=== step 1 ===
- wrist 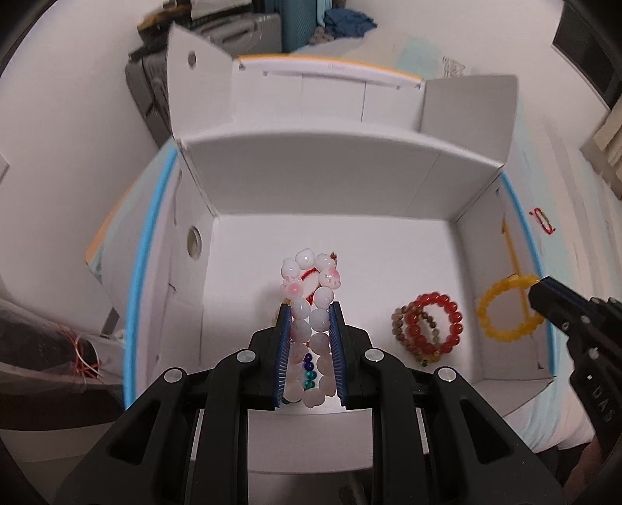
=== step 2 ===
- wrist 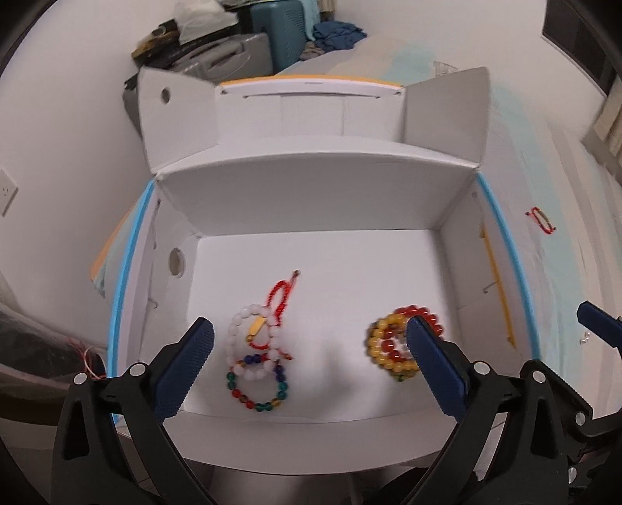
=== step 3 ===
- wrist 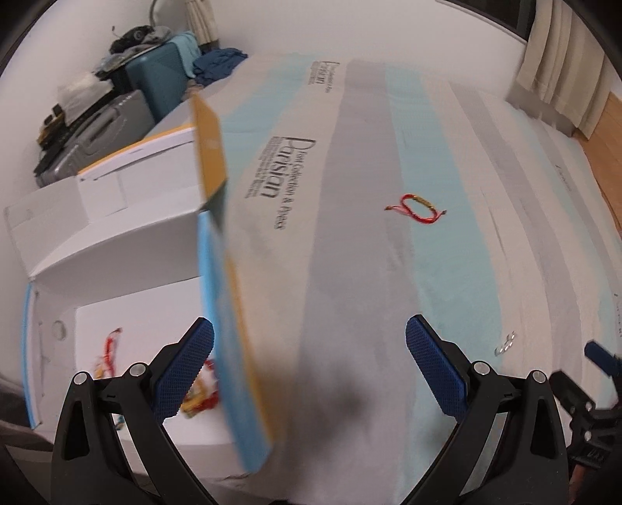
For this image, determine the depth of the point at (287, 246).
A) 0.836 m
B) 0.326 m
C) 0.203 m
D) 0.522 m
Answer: B
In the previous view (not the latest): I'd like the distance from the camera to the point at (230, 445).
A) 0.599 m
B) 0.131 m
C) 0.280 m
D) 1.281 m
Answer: B
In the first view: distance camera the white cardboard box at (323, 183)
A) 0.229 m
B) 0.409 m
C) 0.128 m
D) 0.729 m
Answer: A
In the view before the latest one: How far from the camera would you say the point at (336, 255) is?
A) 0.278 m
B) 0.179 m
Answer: A
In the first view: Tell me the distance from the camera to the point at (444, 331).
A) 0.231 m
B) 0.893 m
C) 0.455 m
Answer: A
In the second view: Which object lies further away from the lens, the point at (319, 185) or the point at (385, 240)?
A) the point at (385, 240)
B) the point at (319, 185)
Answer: A
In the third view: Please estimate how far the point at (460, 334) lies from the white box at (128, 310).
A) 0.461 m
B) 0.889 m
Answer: A
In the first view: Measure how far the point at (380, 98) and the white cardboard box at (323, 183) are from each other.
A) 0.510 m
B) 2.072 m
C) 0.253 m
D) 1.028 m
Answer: C
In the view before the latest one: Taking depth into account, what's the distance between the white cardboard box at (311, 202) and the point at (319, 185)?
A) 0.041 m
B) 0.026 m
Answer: B
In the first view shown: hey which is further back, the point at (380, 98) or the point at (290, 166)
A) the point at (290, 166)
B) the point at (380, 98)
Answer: B
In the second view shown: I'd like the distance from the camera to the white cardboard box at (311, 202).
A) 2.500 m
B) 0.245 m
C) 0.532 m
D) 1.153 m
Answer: B
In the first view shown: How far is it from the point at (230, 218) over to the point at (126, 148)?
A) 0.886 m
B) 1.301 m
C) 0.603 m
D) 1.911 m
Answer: C
